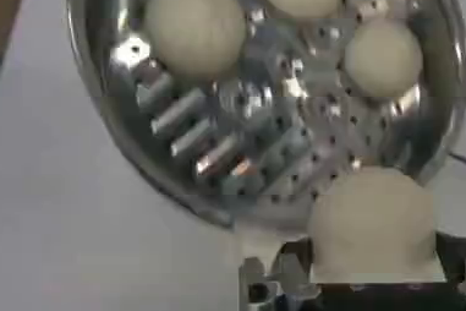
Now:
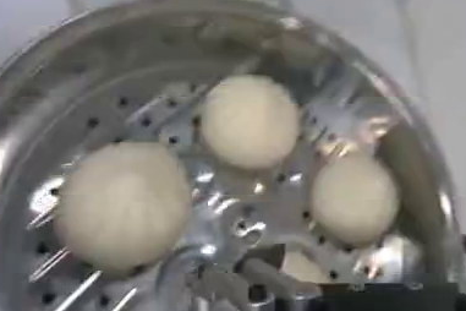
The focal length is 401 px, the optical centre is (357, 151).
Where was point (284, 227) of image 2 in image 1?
[319, 71]
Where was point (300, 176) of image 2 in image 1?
[339, 33]
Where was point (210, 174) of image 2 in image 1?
[263, 16]
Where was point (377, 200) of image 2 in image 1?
[401, 62]
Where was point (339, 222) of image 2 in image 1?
[365, 77]
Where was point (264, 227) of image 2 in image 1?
[303, 68]
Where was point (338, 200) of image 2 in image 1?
[366, 55]
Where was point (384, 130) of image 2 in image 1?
[421, 2]
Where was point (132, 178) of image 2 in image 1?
[200, 1]
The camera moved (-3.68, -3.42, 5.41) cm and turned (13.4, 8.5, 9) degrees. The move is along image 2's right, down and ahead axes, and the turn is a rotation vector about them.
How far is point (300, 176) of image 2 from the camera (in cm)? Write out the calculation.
Same point in image 1: (339, 33)
Lens distortion: small
Corrected for the turn = (339, 33) rotated by (-13.4, -8.5, -9) degrees = (270, 137)
Disparity in y = 137 − 176 = -39 px
Pixels from centre = 137 − 151 = -14 px
Depth = (focal length × move down − pixels from centre × move ahead) / disparity = (401 × (-3.42) − (-14) × 5.41) / (-39) = (-1371.42 − (-75.74)) / (-39) = -1295.68 / (-39) = 33.2 cm
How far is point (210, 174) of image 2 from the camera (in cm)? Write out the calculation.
Same point in image 1: (263, 16)
Lens distortion: small
Corrected for the turn = (263, 16) rotated by (-13.4, -8.5, -9) degrees = (190, 131)
Disparity in y = 131 − 174 = -43 px
Pixels from centre = 131 − 151 = -20 px
Depth = (focal length × move down − pixels from centre × move ahead) / disparity = (401 × (-3.42) − (-20) × 5.41) / (-43) = (-1371.42 − (-108.2)) / (-43) = -1263.22 / (-43) = 29.4 cm
